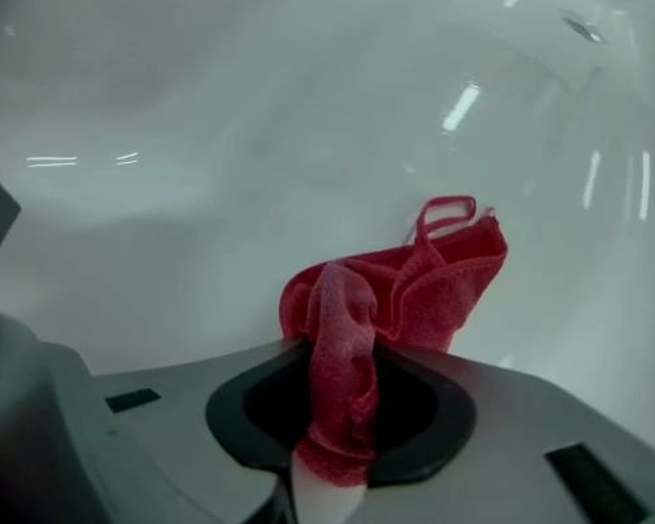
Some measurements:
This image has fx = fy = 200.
Which one's nearer, pixel [439, 174] or pixel [216, 103]?
pixel [439, 174]

Is pixel [392, 137] nearer to the camera than pixel [257, 186], or the other way round?
pixel [392, 137]

From the camera, how far is pixel [500, 209]?
101mm

How much distance separates the camera from pixel [389, 227]?
119mm

